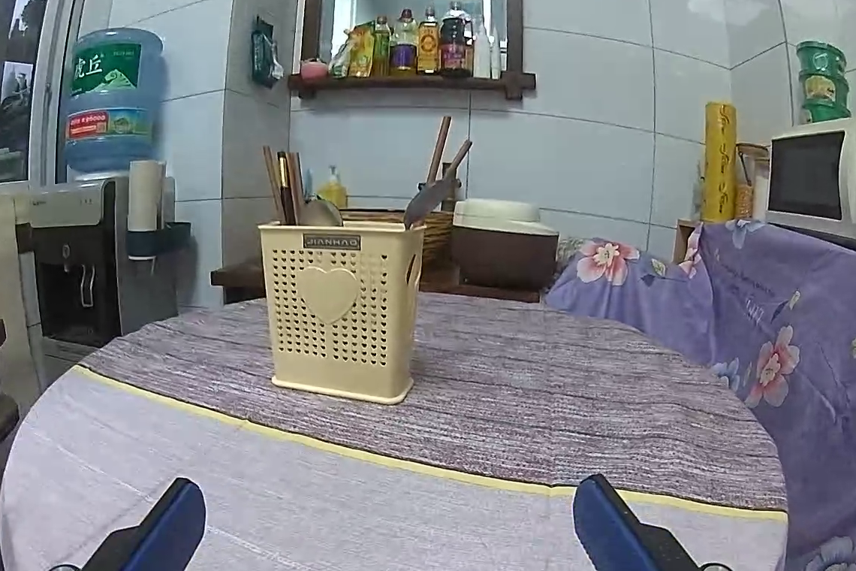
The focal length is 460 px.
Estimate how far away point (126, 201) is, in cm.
93.0
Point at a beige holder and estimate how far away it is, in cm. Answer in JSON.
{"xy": [339, 285], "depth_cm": 39.0}
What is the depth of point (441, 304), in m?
0.771
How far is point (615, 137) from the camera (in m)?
1.195
